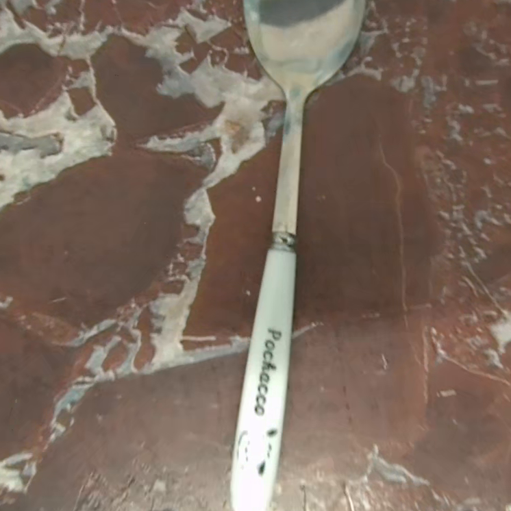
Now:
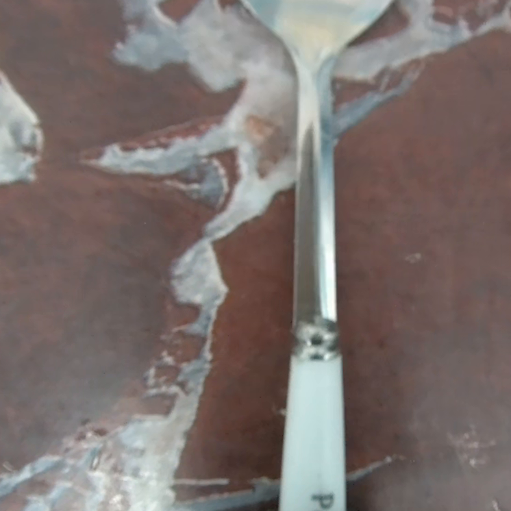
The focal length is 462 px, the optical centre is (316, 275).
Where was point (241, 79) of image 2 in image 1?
[222, 101]
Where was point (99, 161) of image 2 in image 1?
[146, 145]
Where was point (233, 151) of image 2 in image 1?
[218, 139]
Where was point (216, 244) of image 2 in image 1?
[209, 190]
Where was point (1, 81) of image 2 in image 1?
[97, 104]
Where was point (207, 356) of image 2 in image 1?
[203, 257]
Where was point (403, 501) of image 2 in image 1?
[324, 354]
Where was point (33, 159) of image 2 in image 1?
[111, 144]
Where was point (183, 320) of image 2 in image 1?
[190, 235]
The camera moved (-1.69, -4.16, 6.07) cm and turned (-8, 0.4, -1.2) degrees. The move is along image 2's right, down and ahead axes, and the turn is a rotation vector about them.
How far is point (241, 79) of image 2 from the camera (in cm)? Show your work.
Match in image 1: (222, 101)
Lens distortion: small, but non-square pixels can throw off triangulation
Depth by eye ≈ 7.8 cm
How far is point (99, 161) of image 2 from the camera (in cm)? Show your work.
Match in image 1: (146, 145)
Lens distortion: small, but non-square pixels can throw off triangulation
Depth by eye ≈ 7.9 cm
